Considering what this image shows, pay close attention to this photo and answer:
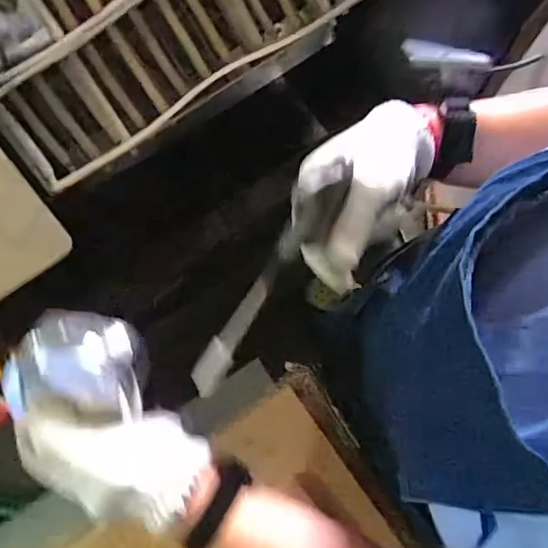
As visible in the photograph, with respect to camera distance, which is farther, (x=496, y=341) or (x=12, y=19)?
(x=12, y=19)

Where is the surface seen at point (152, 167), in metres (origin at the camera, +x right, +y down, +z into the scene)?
(-0.162, -0.142, 0.677)

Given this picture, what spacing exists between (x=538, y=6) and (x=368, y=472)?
57.7cm

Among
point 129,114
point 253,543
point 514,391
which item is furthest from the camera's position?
point 129,114

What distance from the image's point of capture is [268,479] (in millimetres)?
498

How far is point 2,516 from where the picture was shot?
127.5 cm

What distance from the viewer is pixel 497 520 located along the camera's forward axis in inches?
8.88

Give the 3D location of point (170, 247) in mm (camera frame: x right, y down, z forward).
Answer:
(-140, -36, 691)

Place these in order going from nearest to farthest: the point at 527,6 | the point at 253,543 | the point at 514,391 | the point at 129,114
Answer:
the point at 514,391 → the point at 253,543 → the point at 129,114 → the point at 527,6

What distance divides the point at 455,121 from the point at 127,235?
451 mm

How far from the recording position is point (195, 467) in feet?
1.165

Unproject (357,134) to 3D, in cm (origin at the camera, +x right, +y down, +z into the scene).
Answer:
(6.3, -10.4, 38.0)

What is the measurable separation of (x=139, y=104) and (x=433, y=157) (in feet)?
1.004

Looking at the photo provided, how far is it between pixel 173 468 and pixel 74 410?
0.253 feet

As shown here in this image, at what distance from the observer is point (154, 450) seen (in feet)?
1.145

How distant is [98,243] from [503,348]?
21.30 inches

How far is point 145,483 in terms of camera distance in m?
0.331

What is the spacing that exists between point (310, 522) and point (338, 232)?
20.5cm

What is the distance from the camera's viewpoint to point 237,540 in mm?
344

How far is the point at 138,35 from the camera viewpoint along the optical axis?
0.502 m

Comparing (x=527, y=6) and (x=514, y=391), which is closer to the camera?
(x=514, y=391)

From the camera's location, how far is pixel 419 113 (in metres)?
0.364
